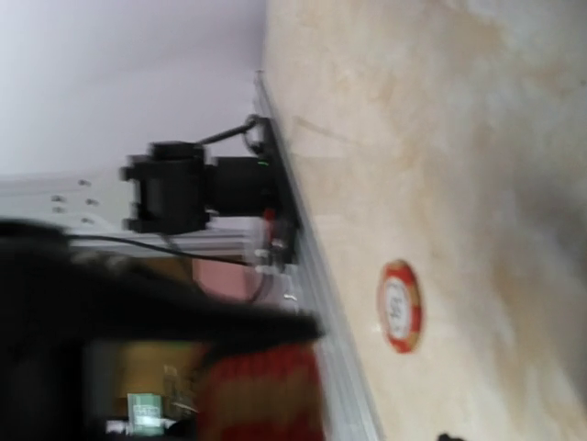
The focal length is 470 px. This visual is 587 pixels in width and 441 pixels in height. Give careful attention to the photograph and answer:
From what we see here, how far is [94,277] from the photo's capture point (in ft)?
0.337

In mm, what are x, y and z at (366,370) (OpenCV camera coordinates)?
(41, 80, 242)

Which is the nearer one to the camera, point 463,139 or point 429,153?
point 463,139

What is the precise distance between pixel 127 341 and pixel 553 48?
12.4 centimetres

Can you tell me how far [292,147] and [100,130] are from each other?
1.230 feet

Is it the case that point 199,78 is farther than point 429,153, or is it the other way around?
point 199,78

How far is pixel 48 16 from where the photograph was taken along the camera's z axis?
0.523 meters

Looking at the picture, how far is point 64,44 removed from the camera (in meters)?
0.555

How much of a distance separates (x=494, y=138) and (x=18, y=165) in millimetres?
737

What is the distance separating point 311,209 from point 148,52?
373 millimetres

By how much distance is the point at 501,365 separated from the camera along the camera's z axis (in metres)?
0.128

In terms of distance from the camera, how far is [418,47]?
0.572ft

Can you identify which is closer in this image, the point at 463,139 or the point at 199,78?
the point at 463,139

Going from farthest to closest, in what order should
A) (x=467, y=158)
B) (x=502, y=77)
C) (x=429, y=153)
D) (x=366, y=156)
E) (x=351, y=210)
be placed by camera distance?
(x=351, y=210) → (x=366, y=156) → (x=429, y=153) → (x=467, y=158) → (x=502, y=77)

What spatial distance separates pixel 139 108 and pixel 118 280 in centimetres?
59.2

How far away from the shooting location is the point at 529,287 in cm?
11.7

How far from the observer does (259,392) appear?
0.334ft

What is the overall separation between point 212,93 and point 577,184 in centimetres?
59.9

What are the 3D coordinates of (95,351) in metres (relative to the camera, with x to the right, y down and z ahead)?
(-0.045, 0.030, 0.101)

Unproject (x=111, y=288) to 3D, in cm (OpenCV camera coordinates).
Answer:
(-4.1, 1.6, 10.4)

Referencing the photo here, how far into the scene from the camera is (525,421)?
0.116 metres

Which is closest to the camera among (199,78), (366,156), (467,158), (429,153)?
(467,158)

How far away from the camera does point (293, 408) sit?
10.0cm
